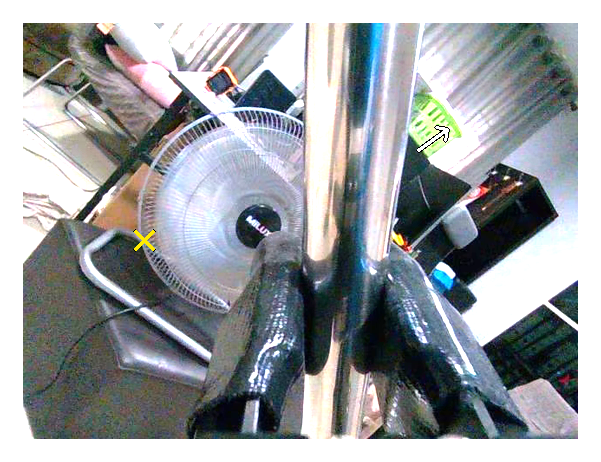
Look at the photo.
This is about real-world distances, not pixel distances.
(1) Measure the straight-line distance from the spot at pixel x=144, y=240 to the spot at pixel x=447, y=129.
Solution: About 33.8 inches apart.
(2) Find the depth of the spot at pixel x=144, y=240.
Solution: Its depth is about 28.9 inches.
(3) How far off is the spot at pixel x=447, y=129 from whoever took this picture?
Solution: 39.9 inches or so.
